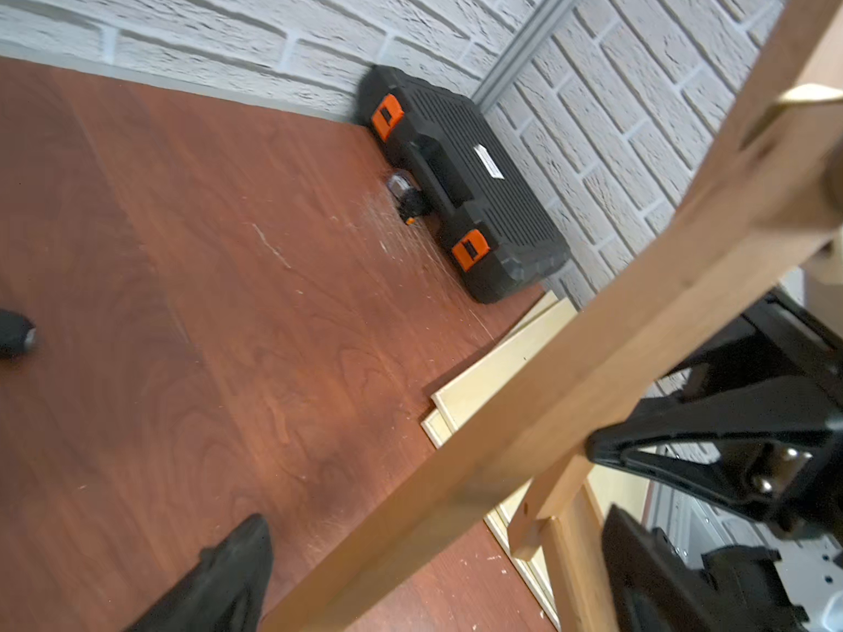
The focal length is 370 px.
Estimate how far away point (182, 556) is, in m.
0.215
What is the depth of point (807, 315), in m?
0.155
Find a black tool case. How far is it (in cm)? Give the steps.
Location: (500, 238)
Edges: (388, 66), (528, 284)
Size in the image = √((528 - 388)² + (284 - 66)²) = 259 px
Physical size ≈ 36.5 cm
Depth = focal length × physical size / size in the image = 370 × 36.5 / 259 = 52.1 cm
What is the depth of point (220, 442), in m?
0.254
